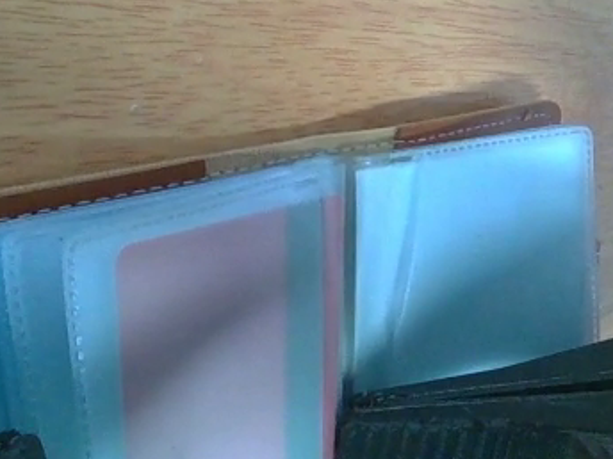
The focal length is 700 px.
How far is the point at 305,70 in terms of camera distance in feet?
0.431

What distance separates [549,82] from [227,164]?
0.335ft

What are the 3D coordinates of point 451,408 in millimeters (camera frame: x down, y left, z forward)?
(34, -28, 134)

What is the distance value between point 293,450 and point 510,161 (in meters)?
0.074

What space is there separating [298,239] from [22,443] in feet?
0.182

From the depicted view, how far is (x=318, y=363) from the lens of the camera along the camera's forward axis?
0.432ft

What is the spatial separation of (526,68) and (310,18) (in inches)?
2.82

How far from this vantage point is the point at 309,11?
129 millimetres

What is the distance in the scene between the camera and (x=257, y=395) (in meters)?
0.120

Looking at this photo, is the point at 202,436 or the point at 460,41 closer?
the point at 202,436

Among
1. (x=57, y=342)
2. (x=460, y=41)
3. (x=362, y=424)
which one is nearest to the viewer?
(x=57, y=342)

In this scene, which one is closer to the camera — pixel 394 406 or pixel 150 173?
pixel 150 173

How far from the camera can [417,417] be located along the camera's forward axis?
0.442 feet

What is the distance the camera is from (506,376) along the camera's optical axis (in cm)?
14.3

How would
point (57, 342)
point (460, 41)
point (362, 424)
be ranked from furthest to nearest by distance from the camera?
point (460, 41), point (362, 424), point (57, 342)

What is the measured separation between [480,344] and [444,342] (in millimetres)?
10

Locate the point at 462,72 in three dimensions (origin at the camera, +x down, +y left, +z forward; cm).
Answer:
(-3.6, -3.6, 16.0)

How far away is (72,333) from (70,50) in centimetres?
4.2

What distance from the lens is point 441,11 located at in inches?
6.00

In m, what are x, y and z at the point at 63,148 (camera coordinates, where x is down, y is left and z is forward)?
(-0.012, 0.037, 0.105)

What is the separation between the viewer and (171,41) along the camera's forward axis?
0.113 metres

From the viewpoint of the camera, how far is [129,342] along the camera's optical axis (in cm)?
9.8

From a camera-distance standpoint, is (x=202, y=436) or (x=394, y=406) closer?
(x=202, y=436)
